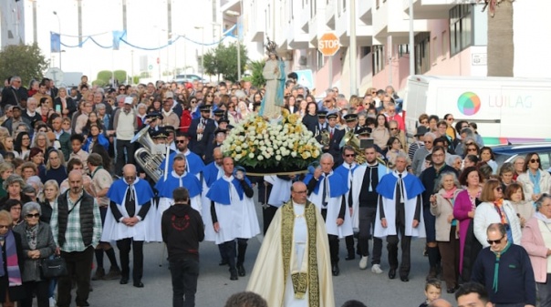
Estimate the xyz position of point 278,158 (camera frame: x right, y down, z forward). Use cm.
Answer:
(4, 6, 1390)

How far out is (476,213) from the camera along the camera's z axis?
13.0 meters

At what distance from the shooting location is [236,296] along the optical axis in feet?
20.4

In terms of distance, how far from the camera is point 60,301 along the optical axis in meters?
13.8

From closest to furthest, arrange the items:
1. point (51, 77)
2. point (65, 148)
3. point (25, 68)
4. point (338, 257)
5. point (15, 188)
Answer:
point (15, 188) → point (338, 257) → point (65, 148) → point (51, 77) → point (25, 68)

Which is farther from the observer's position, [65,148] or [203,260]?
[65,148]

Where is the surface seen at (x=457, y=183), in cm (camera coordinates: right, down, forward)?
(240, 40, 1504)

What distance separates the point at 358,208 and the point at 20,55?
3402cm

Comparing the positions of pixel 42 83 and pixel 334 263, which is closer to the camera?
pixel 334 263

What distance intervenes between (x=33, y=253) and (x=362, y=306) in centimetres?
699

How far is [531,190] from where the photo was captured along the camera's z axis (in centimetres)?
1598

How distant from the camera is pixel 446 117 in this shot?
2169cm

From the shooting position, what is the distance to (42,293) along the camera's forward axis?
1305cm

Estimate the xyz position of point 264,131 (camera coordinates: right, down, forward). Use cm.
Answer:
(-14, -27, 1402)

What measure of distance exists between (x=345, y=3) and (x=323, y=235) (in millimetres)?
34737

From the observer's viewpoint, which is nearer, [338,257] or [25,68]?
[338,257]

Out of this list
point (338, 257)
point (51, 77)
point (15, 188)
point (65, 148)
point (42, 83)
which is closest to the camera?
point (15, 188)

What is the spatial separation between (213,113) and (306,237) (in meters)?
11.5

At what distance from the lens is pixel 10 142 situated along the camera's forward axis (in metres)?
19.8

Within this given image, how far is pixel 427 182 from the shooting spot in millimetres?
16000

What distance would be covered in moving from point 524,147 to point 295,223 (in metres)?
7.11

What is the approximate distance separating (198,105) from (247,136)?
13987 mm

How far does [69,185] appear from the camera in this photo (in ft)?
45.5
